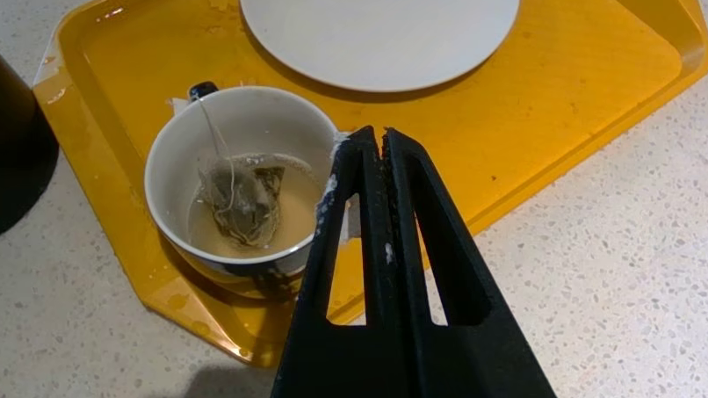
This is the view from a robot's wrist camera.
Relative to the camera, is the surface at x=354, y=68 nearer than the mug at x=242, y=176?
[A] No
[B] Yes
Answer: A
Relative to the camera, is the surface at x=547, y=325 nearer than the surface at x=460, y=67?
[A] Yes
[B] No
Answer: A
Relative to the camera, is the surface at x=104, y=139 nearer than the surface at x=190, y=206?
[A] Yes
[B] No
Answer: B
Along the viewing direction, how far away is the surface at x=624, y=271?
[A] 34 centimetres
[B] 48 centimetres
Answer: A
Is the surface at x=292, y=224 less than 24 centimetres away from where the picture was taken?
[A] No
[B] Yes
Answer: A
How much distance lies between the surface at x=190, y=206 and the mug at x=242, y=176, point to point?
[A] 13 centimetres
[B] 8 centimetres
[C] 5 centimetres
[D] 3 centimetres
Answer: D
